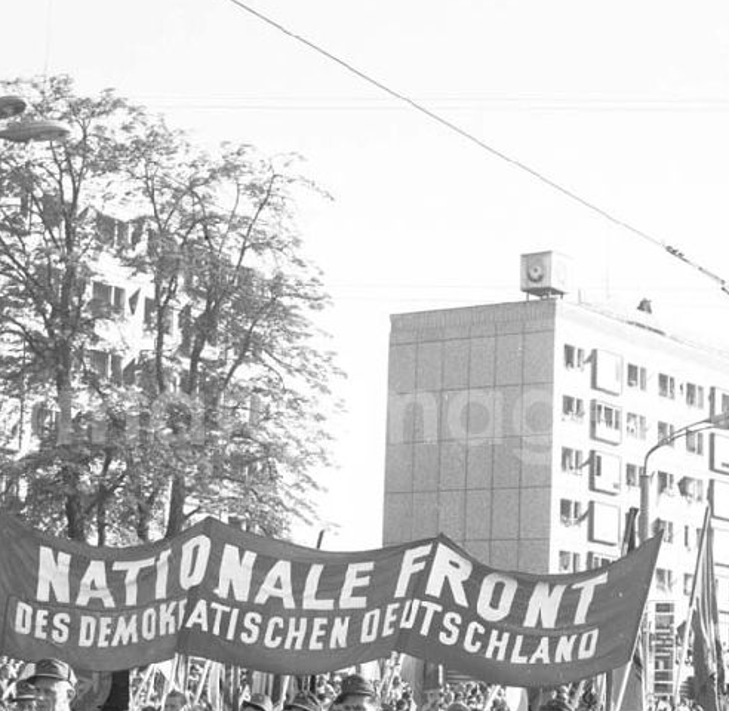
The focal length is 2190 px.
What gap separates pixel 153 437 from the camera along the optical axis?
43.6 m

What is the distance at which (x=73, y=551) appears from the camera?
1776cm

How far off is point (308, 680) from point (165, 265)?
1807 centimetres

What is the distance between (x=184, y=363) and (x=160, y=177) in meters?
4.12

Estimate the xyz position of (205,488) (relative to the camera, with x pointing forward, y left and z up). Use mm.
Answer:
(44039, 3218, -2679)

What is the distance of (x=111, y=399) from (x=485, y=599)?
27.8m

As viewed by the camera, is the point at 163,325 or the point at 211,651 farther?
the point at 163,325

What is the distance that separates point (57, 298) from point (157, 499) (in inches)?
203

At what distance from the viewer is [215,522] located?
17998 mm

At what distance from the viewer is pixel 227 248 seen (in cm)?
4698

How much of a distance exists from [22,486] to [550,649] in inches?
1292

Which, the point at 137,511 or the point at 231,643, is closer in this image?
the point at 231,643

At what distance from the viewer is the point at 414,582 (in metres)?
17.7

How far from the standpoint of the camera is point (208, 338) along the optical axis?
47.1 meters

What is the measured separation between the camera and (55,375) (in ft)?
151

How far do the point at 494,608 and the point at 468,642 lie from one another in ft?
1.12

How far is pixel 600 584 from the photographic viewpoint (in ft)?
57.5

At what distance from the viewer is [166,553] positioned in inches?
702

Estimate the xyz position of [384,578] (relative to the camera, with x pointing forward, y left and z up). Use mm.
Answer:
(17801, -164, -1818)

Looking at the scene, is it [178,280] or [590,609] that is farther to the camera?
[178,280]

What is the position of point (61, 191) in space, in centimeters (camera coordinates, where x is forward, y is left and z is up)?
(4675, 649, 351)
